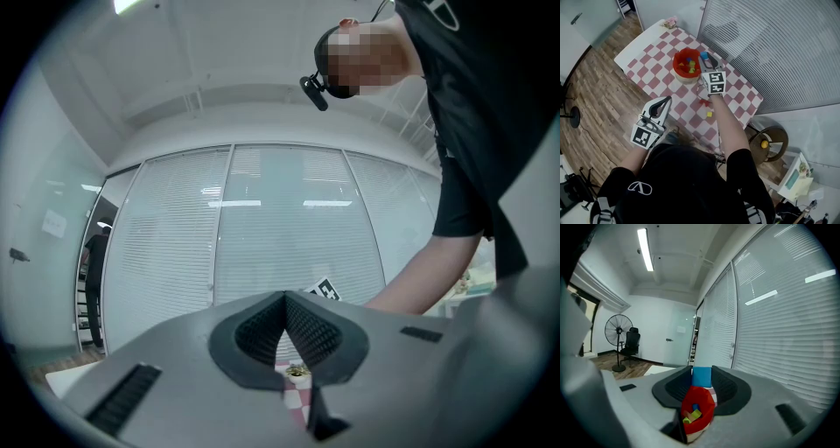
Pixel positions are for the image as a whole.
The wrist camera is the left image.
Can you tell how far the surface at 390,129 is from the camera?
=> 163.7 centimetres.
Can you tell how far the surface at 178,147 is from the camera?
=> 106.0 centimetres.
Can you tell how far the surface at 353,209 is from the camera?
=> 92.4 centimetres.
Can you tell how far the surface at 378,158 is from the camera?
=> 121.8 centimetres.
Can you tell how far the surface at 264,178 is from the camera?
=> 97.3 centimetres.
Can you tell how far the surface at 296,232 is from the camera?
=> 82.6 centimetres.
